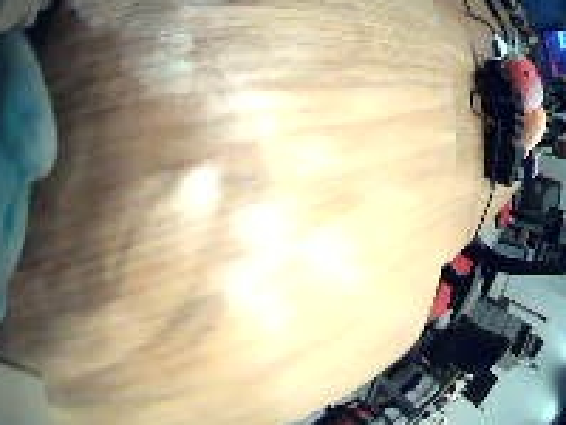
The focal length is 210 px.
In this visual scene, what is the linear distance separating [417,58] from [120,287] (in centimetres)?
17.7

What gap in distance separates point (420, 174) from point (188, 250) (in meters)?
0.123

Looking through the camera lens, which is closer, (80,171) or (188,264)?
(80,171)

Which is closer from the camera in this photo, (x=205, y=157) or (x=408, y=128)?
(x=205, y=157)

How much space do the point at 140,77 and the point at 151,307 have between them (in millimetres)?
81

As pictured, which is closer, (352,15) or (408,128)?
(352,15)

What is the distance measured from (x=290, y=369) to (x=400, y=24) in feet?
0.673

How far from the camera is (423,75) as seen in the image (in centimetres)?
9.0

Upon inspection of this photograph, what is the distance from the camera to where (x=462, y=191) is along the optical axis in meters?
0.229

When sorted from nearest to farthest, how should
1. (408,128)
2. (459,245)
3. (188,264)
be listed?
(188,264)
(408,128)
(459,245)

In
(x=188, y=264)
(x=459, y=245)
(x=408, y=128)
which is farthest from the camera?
(x=459, y=245)

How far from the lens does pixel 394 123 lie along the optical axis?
9.0cm

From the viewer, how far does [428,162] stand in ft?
0.356

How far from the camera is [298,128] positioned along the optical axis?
0.238 feet

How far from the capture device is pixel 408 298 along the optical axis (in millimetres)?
143

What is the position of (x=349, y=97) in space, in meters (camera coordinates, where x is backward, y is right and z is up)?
(-0.077, 0.028, 0.046)

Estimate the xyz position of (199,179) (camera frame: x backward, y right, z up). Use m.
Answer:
(-0.064, -0.027, 0.010)

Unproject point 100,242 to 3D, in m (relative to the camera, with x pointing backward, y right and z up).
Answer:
(-0.056, -0.061, -0.011)

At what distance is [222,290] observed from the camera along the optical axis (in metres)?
0.079

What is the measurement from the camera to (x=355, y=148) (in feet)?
0.277

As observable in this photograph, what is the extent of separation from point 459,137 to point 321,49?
238mm

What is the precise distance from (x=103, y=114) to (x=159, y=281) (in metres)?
0.060

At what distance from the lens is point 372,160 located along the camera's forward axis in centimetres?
9.0
